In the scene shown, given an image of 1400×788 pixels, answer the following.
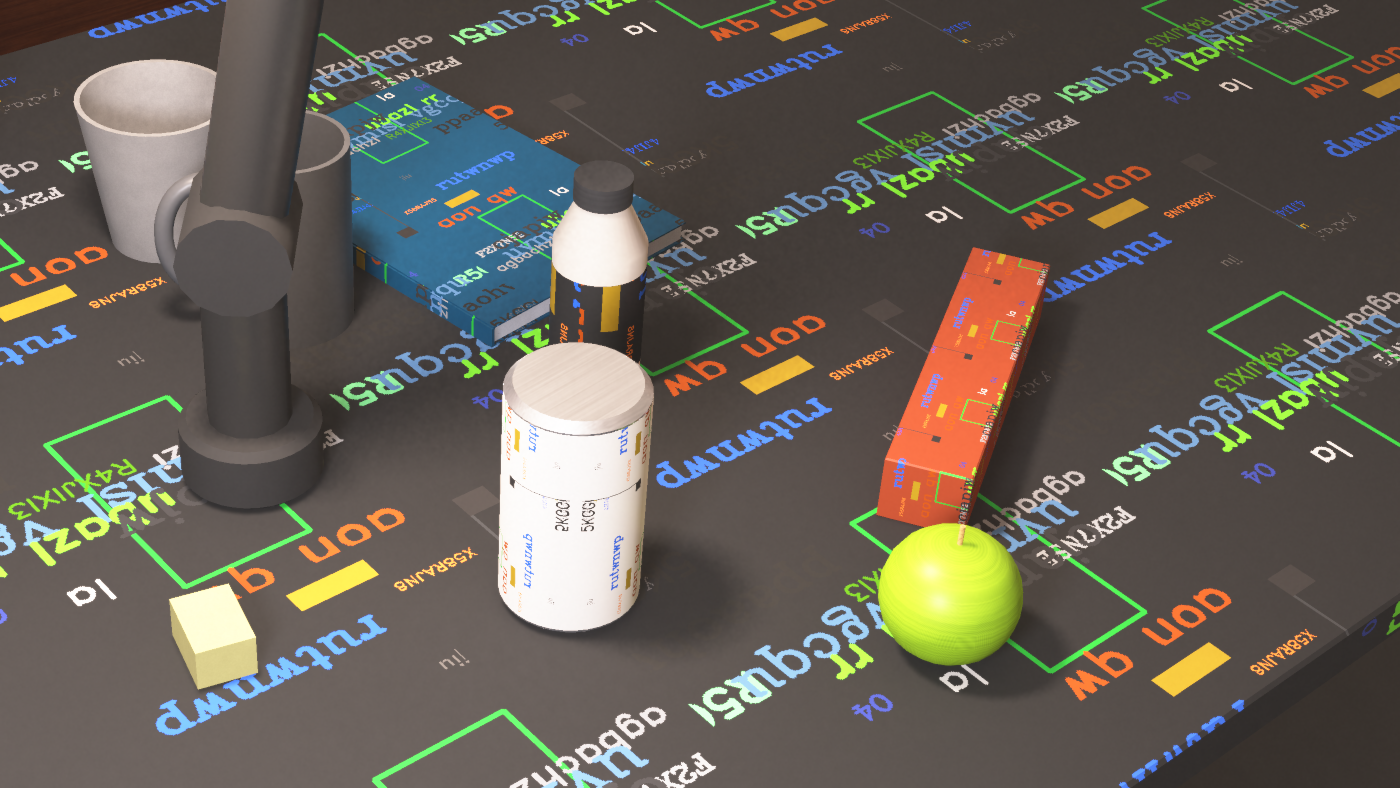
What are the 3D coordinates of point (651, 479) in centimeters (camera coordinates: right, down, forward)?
(-2.4, 4.3, 112.7)

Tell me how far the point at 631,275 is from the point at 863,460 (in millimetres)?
152

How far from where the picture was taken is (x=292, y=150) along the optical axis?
0.99m

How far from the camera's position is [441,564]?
41.92 inches

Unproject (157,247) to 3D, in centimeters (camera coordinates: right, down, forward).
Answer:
(-28.0, -7.6, 116.4)

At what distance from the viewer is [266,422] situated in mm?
1072

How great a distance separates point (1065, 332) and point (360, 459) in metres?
0.40

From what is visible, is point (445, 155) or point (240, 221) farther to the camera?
point (445, 155)

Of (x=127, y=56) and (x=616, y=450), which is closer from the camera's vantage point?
(x=616, y=450)

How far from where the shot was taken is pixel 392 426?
1.15 meters

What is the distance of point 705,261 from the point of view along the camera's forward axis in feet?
4.23

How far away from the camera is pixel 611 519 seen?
99.5 cm

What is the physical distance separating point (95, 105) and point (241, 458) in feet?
0.92

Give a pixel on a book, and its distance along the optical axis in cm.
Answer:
[463, 208], 129.3 cm

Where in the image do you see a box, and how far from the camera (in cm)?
[963,392], 114.4 cm

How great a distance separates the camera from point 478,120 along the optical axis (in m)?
1.37

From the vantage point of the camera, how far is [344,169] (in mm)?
1155

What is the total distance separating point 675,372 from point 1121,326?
0.26 metres
